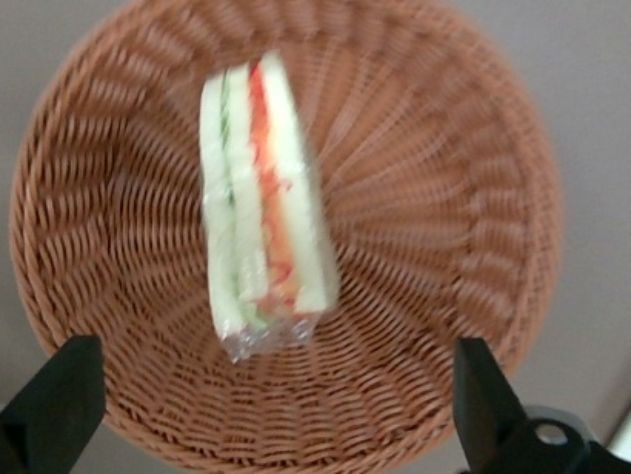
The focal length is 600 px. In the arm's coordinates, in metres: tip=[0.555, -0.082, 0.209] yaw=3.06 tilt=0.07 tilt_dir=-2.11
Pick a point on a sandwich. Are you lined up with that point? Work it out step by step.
Sandwich: pixel (260, 208)
Going straight down, the gripper lands at: (291, 256)
Error right in the image ≈ -0.013 m
Error up in the image ≈ 0.019 m
Image right, in the arm's axes = (cos(yaw), sin(yaw)) = (cos(3.06), sin(3.06)) = (-0.997, 0.082)
Image up, in the arm's axes = (-sin(yaw), cos(yaw)) = (-0.082, -0.997)
Move = error right · image right + error up · image up = -0.013 · (-0.997, 0.082) + 0.019 · (-0.082, -0.997) = (0.011, -0.020) m
Target = tip + move = (0.555, -0.082) + (0.011, -0.020) = (0.566, -0.102) m
Length of the move = √(0.011² + (-0.020)²) = 0.023 m
Lined up (within 0.02 m)? 0.023 ≥ 0.02, so no
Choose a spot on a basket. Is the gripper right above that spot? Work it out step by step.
Basket: pixel (447, 148)
Going straight down, the gripper lands at: (291, 256)
Error right in the image ≈ 0.091 m
Error up in the image ≈ 0.035 m
Image right, in the arm's axes = (cos(yaw), sin(yaw)) = (cos(3.06), sin(3.06)) = (-0.997, 0.082)
Image up, in the arm's axes = (-sin(yaw), cos(yaw)) = (-0.082, -0.997)
Move = error right · image right + error up · image up = 0.091 · (-0.997, 0.082) + 0.035 · (-0.082, -0.997) = (-0.094, -0.027) m
Target = tip + move = (0.555, -0.082) + (-0.094, -0.027) = (0.461, -0.109) m
Length of the move = √((-0.094)² + (-0.027)²) = 0.098 m
Lined up (within 0.02 m)? 0.098 ≥ 0.02, so no
